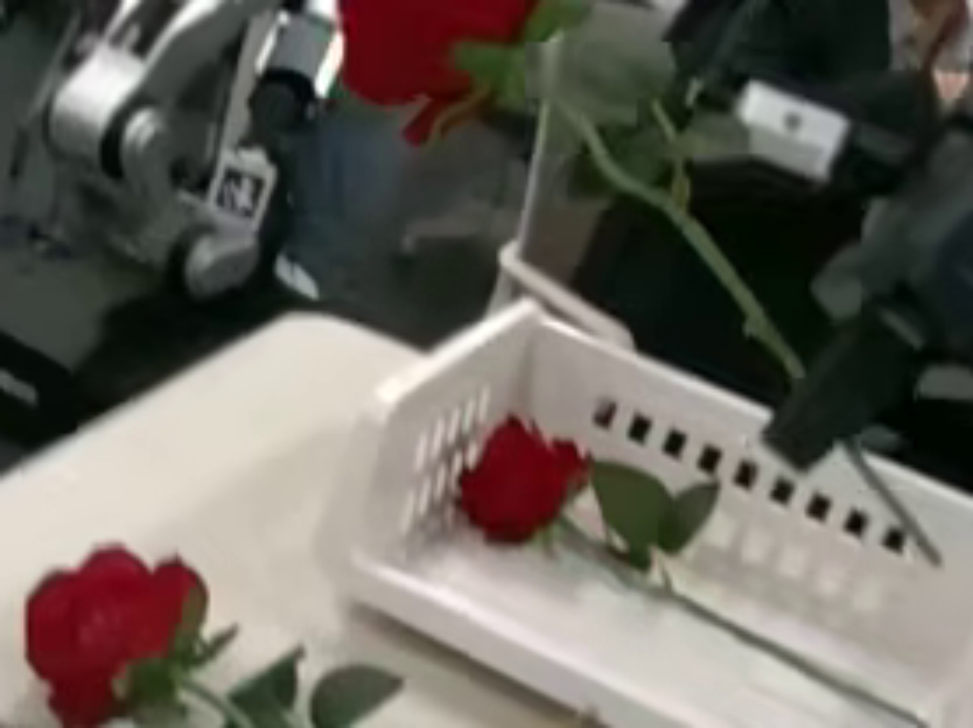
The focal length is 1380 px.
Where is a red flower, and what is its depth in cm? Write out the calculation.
Position in the image: (516, 484)
Opposite edges: (487, 532), (549, 439)
Size in pixels = sqrt((549 - 487)**2 + (532 - 439)**2) = 112 px
True size ~ 6.8 cm
Distance = focal length * true size / size in pixels = 1380 * 6.8 / 112 = 83.8 cm
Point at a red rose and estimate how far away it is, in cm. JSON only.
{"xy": [404, 19], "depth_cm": 52.0}
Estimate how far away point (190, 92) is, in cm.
229.2
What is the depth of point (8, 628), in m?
0.656
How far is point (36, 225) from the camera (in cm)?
287.2
